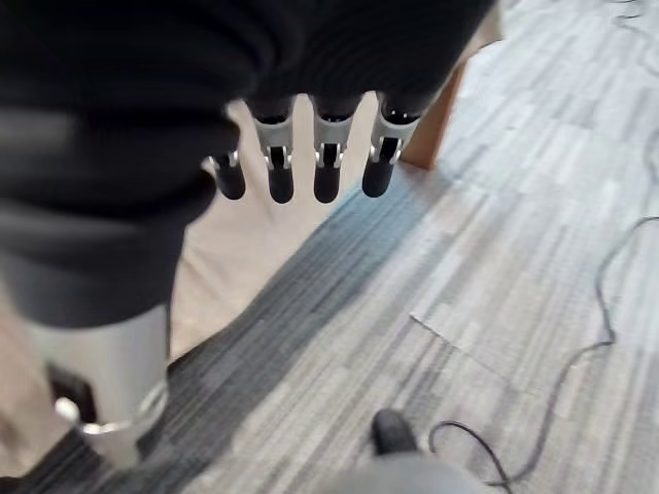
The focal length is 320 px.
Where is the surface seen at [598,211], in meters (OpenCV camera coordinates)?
(0.686, -0.135, 0.802)

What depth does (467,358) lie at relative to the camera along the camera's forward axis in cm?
60.9

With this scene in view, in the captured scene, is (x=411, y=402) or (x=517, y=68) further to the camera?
(x=517, y=68)

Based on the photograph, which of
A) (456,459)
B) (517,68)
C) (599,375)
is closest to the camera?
(456,459)

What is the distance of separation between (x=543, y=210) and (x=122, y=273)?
95.7 cm

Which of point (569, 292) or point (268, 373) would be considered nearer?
point (268, 373)

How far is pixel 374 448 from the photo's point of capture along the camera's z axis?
1.745 feet

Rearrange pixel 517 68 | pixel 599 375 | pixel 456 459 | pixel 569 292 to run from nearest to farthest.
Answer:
1. pixel 456 459
2. pixel 599 375
3. pixel 569 292
4. pixel 517 68

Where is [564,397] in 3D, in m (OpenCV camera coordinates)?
(0.421, 0.230, 0.561)

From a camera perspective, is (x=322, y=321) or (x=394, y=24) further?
(x=322, y=321)

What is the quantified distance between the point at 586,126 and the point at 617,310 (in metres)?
0.681

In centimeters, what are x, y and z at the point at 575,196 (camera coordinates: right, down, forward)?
(65.4, -18.0, 83.7)

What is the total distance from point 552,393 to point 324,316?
42.7cm

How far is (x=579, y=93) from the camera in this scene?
112.8cm

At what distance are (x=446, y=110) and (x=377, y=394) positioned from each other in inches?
26.68

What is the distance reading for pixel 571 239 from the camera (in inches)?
29.78

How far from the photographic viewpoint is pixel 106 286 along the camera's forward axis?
0.291ft

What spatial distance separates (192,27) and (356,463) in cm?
59.4

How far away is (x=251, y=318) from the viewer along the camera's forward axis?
67.4 cm

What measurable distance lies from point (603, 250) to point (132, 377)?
0.941 metres

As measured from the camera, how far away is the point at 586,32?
1427 millimetres

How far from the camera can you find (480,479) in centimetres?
50.2

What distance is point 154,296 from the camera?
4.04 inches
